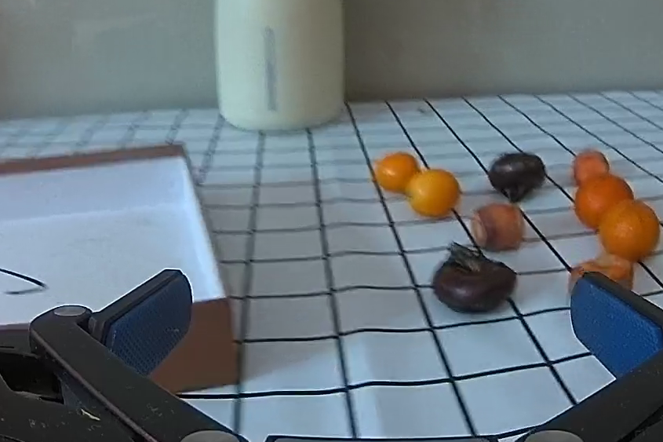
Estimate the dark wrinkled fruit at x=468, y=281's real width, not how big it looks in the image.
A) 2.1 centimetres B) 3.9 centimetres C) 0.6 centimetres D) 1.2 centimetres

B

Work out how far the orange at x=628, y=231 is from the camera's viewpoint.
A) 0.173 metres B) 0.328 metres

B

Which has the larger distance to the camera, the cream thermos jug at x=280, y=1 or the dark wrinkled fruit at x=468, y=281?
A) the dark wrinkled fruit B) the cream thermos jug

B

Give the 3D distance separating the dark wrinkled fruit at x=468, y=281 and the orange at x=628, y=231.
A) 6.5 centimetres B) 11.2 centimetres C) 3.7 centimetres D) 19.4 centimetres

B

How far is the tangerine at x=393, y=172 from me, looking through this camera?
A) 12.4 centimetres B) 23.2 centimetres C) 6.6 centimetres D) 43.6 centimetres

D

